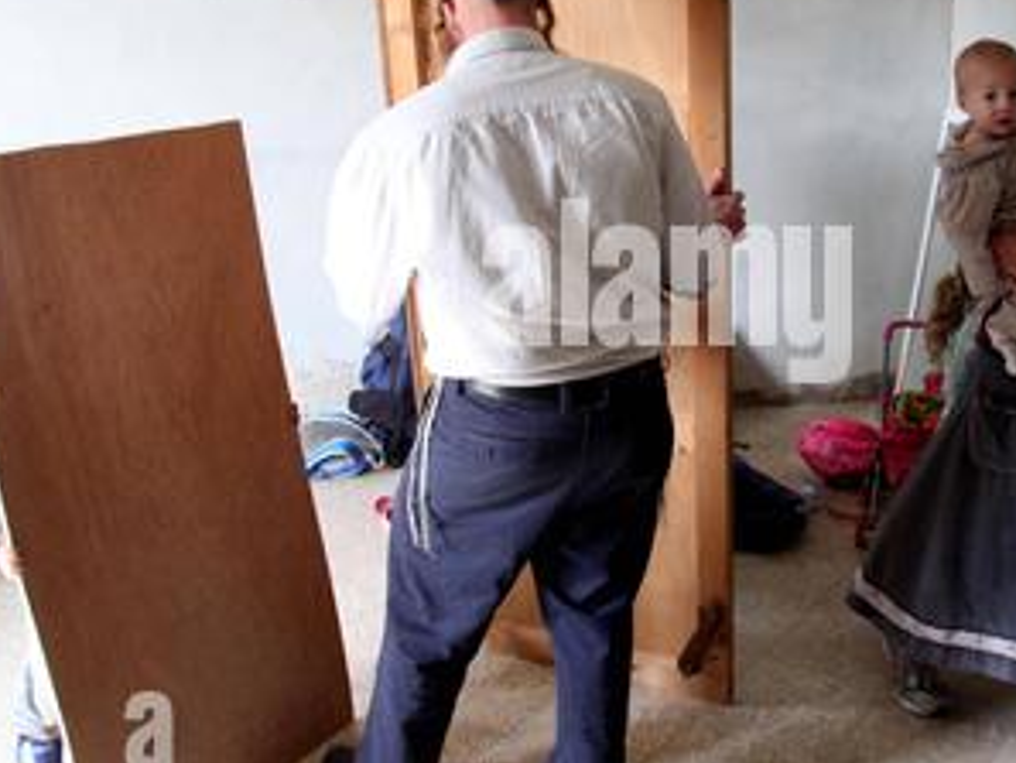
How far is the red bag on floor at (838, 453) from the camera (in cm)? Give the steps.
Endpoints: (797, 448), (878, 448)
Real size ~ 22.1 cm
Size in pixels = 878 - 797 = 81 px
Focal length ~ 1190 px
Depth = focal length * real size / size in pixels = 1190 * 22.1 / 81 = 324.7 cm
